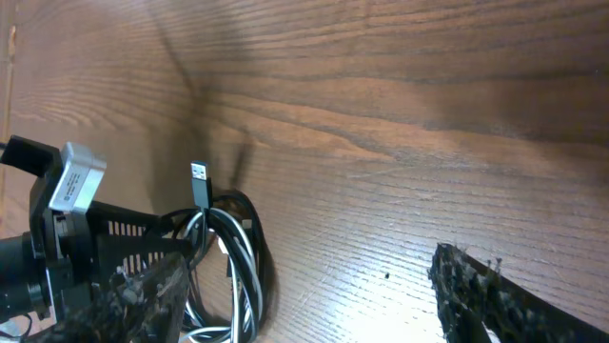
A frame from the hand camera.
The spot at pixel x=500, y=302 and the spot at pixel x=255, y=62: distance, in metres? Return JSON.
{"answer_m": 0.241}
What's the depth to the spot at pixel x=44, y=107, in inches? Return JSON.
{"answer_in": 23.2}
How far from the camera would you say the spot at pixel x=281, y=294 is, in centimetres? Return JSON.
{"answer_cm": 23.5}
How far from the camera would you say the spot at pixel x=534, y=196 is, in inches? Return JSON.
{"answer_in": 5.8}
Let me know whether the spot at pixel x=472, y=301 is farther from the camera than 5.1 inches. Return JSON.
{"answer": false}
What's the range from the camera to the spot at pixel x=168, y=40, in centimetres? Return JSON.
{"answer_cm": 33.8}
